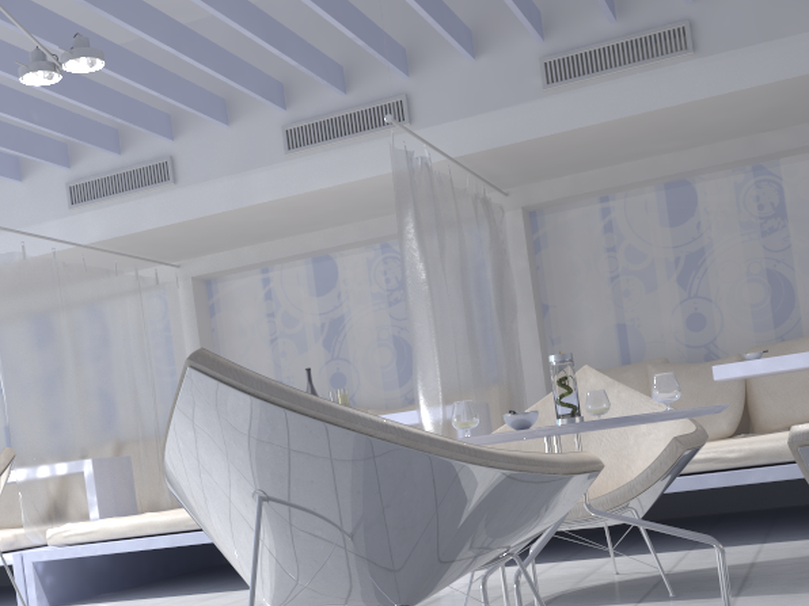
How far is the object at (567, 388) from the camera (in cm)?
309.0
